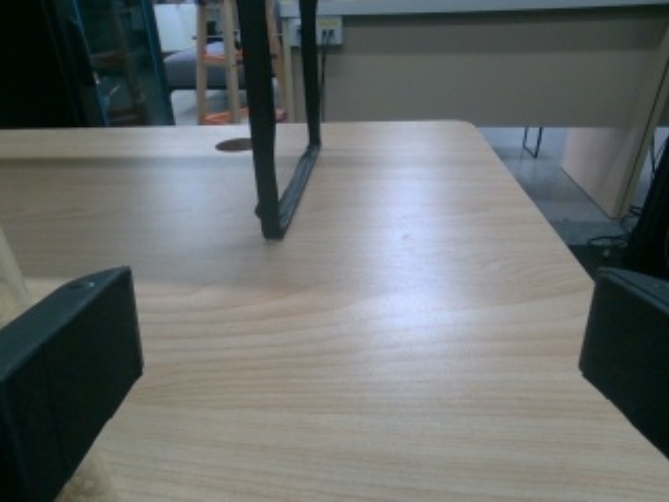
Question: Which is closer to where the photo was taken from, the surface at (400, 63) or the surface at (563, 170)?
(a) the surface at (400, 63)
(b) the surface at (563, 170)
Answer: a

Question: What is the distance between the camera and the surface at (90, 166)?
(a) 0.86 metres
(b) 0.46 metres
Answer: b

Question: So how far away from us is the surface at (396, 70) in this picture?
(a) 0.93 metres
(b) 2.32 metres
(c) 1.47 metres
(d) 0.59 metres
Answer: c

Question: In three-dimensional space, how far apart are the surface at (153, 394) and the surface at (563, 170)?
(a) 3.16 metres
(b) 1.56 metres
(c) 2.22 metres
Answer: c

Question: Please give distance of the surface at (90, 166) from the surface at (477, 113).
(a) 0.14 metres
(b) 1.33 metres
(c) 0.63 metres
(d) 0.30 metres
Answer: b

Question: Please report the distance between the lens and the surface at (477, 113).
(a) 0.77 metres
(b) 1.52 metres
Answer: b

